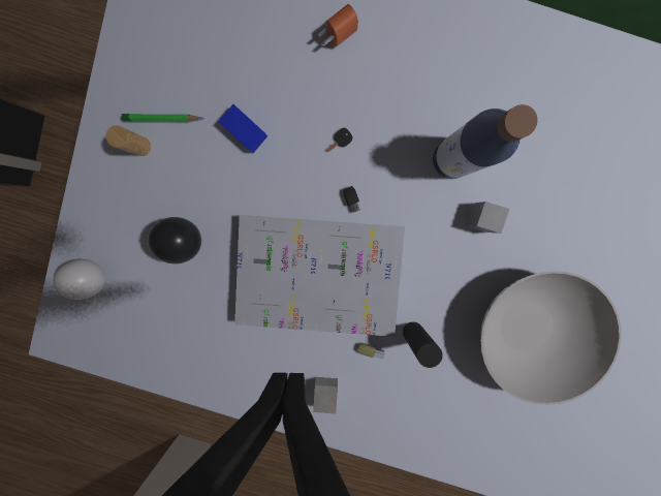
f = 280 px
<question>Looking at this photo, what's the depth of the ball @ x=175, y=240, in millimetres? Number only.</question>
<answer>372</answer>
<question>Looking at this photo, what's the depth of the block @ x=325, y=395, in millimetres? Number only.</question>
<answer>428</answer>
<question>Looking at this photo, what's the depth of the bottle @ x=483, y=141, in millimetres? Number only.</question>
<answer>296</answer>
<question>Looking at this photo, what's the depth of the key @ x=341, y=138, in millimetres? Number only.</question>
<answer>415</answer>
